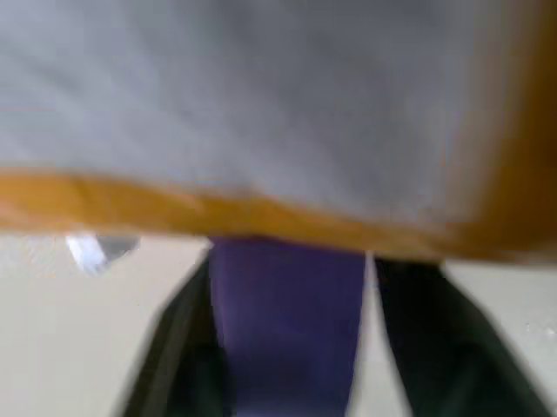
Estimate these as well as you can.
(1) does the camera sit more than 4 centimetres from point (248, 287)
Return JSON.
Solution: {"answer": true}
(2) does the camera sit more than 10 centimetres from point (270, 358)
Return JSON.
Solution: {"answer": false}
(3) does the camera sit more than 5 centimetres from point (439, 16)
Return JSON.
Solution: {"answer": true}
